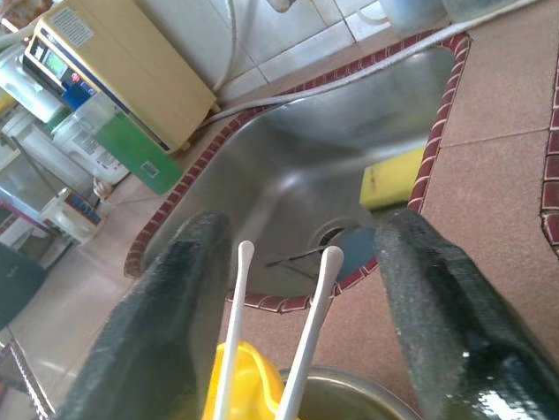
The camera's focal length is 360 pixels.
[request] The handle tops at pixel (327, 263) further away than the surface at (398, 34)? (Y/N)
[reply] N.
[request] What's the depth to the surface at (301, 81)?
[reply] About 54.0 cm from the camera.
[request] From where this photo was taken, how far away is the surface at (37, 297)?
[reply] It's roughly 65.4 cm from the lens.
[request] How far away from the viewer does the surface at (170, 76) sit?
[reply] 63.6 cm, roughly.
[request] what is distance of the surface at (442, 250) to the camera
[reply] 7.7 cm from the camera.
